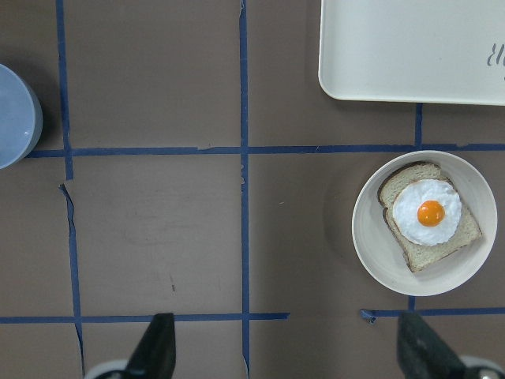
Prompt: Should the hand be moved left or right to match up with the bread?
Response: Right, I think.

Prompt: From the wrist camera view, how far is the plate at (x=375, y=245) from the fingertips?
Response: Distance is 388 millimeters.

Prompt: Quick check: fingertips to the bread, along the approach axis, how far?
Response: Roughly 339 millimeters.

